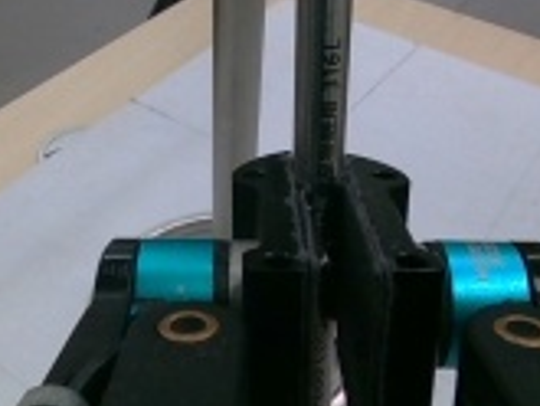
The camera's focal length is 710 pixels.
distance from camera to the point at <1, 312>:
14 in
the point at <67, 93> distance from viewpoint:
21 in
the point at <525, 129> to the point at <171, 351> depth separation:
17 in
